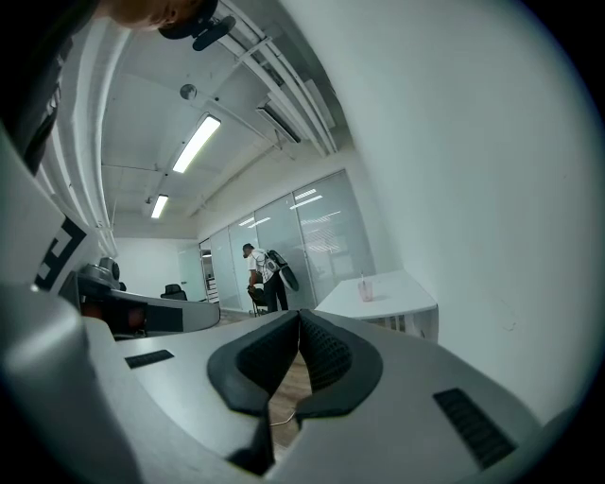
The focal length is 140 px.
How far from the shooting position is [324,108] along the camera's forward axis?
59.16 inches

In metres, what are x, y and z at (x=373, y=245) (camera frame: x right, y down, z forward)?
(1.106, 0.101, 2.014)

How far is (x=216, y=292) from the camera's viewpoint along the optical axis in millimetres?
4227

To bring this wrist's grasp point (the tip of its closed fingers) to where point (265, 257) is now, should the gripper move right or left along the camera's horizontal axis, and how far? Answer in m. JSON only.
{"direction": "left", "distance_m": 0.568}

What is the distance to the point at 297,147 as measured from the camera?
2.77 metres

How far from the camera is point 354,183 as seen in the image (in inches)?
86.57

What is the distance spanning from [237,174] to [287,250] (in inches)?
101.83

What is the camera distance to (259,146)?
261.3cm

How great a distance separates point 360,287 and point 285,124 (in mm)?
2286

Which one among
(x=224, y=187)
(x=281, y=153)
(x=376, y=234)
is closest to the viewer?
(x=376, y=234)

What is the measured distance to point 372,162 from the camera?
46.37 inches

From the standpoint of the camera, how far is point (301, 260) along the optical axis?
2.64 meters

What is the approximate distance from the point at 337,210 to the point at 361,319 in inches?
79.39

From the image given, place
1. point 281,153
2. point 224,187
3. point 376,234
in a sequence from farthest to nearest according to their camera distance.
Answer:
point 224,187 → point 281,153 → point 376,234

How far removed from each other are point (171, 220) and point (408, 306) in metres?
6.12

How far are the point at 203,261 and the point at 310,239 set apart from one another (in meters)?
4.17

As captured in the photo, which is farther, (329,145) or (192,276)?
(192,276)

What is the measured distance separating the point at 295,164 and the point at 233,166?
1.51 meters

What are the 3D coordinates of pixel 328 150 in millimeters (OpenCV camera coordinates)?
(502, -1582, 2307)

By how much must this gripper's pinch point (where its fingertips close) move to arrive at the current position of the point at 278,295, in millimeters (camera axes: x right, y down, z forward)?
(-370, 912, 2202)

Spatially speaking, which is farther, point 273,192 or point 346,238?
point 273,192

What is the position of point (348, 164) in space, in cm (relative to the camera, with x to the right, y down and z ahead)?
(83.1, -130.0, 225.1)

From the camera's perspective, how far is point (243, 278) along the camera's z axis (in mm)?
3370

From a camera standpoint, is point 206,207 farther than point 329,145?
Yes

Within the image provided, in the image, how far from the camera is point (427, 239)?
0.48 metres

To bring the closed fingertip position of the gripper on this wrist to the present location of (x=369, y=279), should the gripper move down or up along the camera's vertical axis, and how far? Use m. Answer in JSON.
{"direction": "down", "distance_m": 0.303}

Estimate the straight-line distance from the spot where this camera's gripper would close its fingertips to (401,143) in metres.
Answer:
0.67
